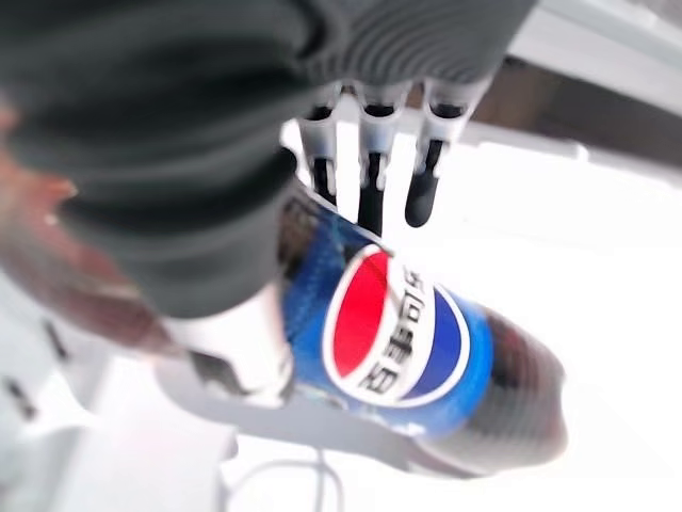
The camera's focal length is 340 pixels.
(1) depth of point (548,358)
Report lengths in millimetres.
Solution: about 165 millimetres
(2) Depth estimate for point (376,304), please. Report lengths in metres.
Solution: about 0.12 metres
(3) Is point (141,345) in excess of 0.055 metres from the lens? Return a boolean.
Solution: true
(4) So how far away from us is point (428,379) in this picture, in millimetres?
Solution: about 128 millimetres
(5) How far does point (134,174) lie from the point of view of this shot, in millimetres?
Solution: about 52 millimetres
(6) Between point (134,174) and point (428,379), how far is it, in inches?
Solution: about 5 inches
